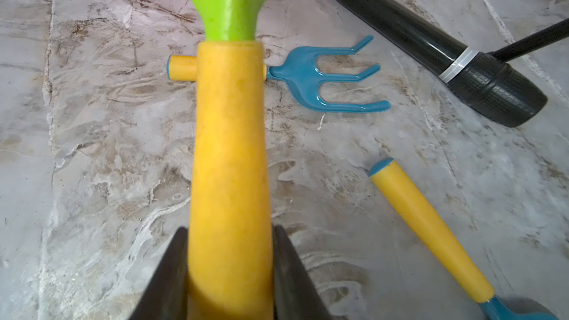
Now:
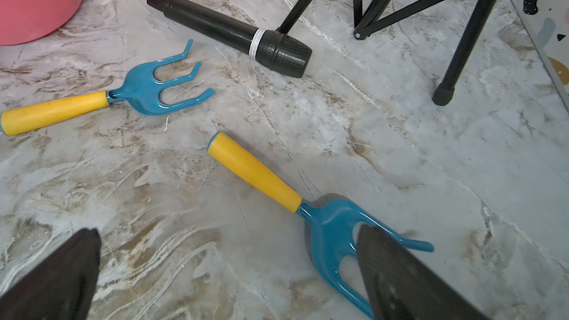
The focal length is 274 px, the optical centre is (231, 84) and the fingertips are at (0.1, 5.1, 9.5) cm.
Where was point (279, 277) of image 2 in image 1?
out of view
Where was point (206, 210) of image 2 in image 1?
[355, 241]
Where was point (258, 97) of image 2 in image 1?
[438, 130]
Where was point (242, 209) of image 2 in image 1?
[399, 260]
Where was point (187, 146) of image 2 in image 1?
[342, 158]
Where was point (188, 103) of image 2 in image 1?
[350, 108]
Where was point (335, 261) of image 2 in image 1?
out of view
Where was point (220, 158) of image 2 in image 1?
[388, 192]
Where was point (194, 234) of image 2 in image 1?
[336, 262]
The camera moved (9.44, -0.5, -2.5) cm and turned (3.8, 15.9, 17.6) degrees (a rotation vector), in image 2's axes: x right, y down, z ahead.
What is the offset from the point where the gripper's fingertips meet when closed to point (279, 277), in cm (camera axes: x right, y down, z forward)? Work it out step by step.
Match in image 1: out of view, so can't triangulate
Depth by eye ≈ 24.0 cm
Right of the camera ≈ 4.2 cm
Down from the camera ≈ 15.7 cm
Offset = (right, down, depth) − fingertips = (4.2, 15.7, 24.0) − (0.1, 5.1, 9.5) = (4.1, 10.6, 14.5) cm
Between the fingers? no
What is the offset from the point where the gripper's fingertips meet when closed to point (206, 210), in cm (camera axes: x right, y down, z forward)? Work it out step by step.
Match in image 1: (355, 241)
Lens distortion: small
Without the rotation = (355, 241) rotated by (-3.8, -15.9, -17.6) degrees = (315, 217)
Parallax in x = 315 − 206 = 109 px
Pixels from centre = 315 − 231 = 84 px
Depth = (focal length × move right − pixels from centre × move ahead) ÷ parallax = (274 × 9.44 − 84 × (-2.5)) ÷ 109 = (2586.56 − (-210)) ÷ 109 = 2796.56 ÷ 109 = 25.7 cm
Right of the camera ≈ -2.3 cm
Down from the camera ≈ 10.9 cm
Offset = (right, down, depth) − fingertips = (-2.3, 10.9, 25.7) − (0.1, 5.1, 9.5) = (-2.4, 5.8, 16.2) cm
Between the fingers? no
